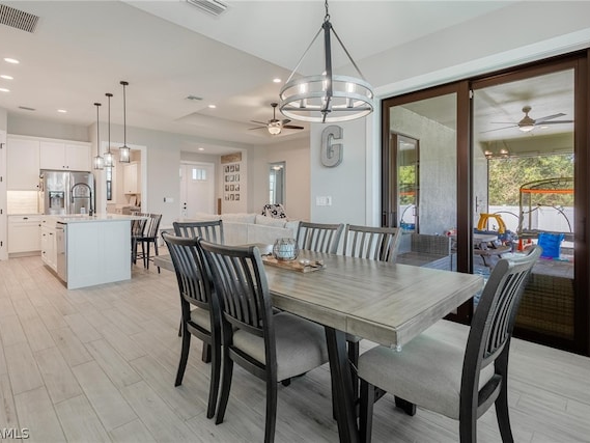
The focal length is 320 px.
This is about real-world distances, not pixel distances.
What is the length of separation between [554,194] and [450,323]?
56.2 inches

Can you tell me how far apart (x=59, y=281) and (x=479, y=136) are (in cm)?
558

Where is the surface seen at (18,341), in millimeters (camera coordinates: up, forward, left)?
(-1006, 2594, 2316)

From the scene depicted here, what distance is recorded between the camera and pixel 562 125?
2577 mm

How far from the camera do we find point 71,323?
9.87 feet

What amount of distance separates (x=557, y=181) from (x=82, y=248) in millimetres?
5311

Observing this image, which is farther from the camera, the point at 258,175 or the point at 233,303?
the point at 258,175

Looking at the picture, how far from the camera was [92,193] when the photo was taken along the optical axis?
6.95 meters

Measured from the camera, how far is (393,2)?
2.59 m

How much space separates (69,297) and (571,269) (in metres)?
5.11

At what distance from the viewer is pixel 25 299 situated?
369 cm

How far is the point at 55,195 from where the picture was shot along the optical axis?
640cm

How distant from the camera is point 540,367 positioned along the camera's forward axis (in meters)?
2.29

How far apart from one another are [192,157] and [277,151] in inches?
118

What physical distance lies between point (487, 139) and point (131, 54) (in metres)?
3.91

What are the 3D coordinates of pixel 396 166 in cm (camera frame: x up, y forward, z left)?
(61, 357, -113)

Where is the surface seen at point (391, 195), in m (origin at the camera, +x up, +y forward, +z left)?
(0.29, 3.58, -1.08)

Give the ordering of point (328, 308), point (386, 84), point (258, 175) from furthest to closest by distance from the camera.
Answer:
point (258, 175)
point (386, 84)
point (328, 308)

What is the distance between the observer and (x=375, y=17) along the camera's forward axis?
2.79 metres

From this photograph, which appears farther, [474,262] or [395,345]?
[474,262]

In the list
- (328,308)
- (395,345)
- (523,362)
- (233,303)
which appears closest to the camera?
(395,345)

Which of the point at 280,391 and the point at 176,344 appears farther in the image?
the point at 176,344

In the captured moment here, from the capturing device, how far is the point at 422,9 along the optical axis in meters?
2.70
